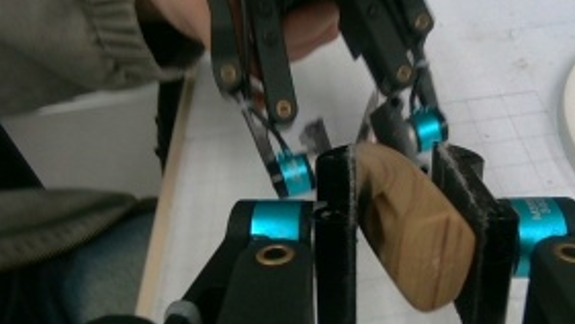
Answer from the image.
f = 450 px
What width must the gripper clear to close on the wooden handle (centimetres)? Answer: 1.6 centimetres
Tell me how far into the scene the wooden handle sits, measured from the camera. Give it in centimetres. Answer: 7.7 centimetres
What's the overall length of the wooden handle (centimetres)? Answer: 3.4 centimetres
